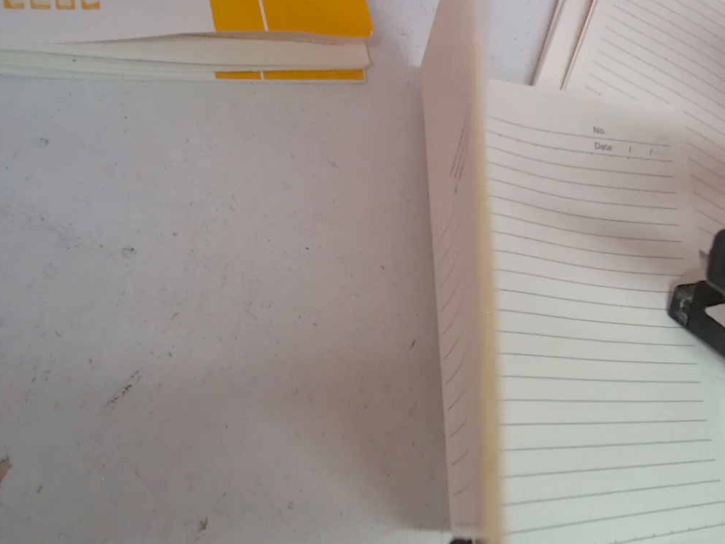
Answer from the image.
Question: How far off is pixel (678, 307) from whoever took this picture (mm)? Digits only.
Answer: 201

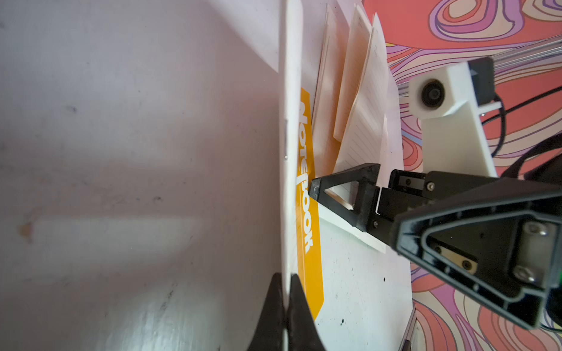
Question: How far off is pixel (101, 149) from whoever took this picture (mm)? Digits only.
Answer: 82

